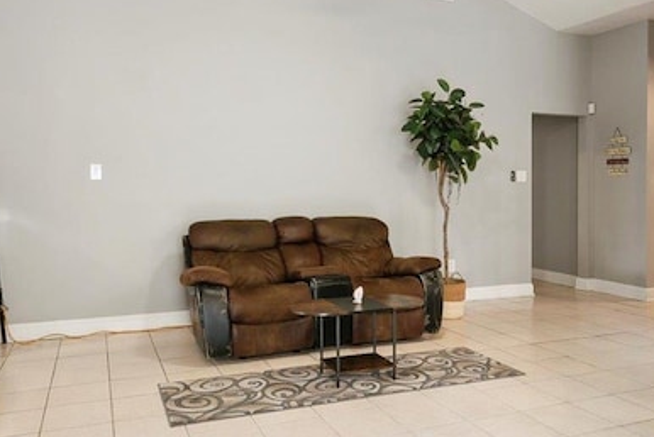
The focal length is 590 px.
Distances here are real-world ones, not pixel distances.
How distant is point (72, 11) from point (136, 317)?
8.60 ft

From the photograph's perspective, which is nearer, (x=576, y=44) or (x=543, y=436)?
(x=543, y=436)

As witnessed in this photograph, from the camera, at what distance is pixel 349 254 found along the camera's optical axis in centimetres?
525

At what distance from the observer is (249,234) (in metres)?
5.01

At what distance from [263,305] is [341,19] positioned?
2981 mm

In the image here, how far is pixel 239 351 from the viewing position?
4197mm

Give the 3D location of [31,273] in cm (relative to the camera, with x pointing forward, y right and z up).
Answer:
(475, -238, -43)

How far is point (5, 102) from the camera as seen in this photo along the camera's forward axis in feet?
15.1

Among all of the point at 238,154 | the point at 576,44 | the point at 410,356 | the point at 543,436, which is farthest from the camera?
the point at 576,44

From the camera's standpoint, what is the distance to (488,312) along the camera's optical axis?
19.1 ft

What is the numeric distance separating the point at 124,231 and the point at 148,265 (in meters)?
0.36

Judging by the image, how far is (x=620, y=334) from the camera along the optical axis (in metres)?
4.96

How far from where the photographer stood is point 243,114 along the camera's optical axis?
17.4ft

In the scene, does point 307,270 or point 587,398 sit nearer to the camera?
point 587,398

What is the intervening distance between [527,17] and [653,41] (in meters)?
1.33

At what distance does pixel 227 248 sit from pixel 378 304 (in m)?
1.54

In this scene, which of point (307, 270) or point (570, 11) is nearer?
point (307, 270)

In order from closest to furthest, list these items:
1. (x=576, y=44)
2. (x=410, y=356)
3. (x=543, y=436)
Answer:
1. (x=543, y=436)
2. (x=410, y=356)
3. (x=576, y=44)

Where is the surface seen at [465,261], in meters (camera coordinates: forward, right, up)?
(6.31, 1.47, -0.45)

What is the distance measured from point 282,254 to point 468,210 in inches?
89.9

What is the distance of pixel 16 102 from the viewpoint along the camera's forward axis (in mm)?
4627

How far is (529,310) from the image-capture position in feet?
19.3

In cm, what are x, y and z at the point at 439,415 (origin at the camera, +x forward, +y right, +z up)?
(326, 61, -106)
